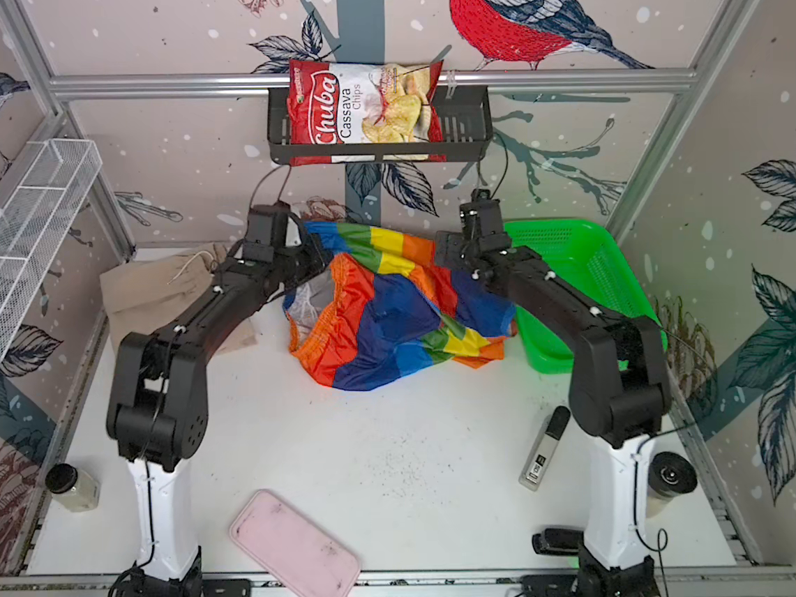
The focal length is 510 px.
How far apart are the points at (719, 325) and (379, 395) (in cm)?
65.1
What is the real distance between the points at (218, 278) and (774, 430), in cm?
89.6
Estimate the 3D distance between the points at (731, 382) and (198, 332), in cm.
91.2
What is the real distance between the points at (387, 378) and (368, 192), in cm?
45.7
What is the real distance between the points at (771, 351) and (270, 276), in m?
0.798
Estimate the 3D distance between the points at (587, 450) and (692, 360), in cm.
53.1
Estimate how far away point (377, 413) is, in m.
0.958
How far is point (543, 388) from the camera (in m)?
0.991
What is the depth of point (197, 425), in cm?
56.8
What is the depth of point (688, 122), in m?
1.012
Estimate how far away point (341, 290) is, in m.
0.990
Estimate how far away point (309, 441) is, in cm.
91.5
